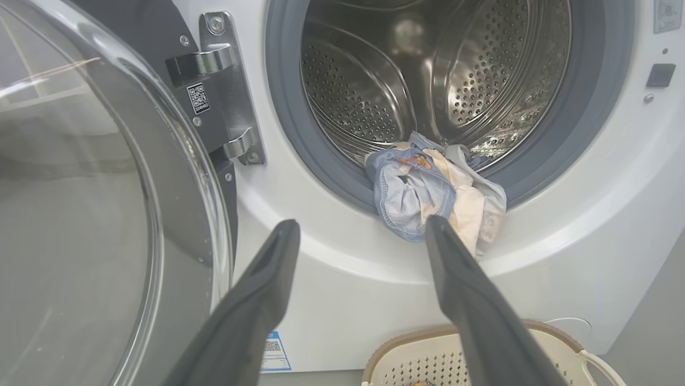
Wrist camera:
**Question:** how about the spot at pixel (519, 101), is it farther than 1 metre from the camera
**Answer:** nope

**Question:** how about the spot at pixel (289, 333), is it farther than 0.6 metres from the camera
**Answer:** nope

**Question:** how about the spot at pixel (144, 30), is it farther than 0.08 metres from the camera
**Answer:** yep

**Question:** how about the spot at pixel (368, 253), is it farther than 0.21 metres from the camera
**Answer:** yep

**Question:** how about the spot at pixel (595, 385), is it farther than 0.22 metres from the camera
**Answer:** yep

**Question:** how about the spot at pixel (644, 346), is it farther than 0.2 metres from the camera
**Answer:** yep

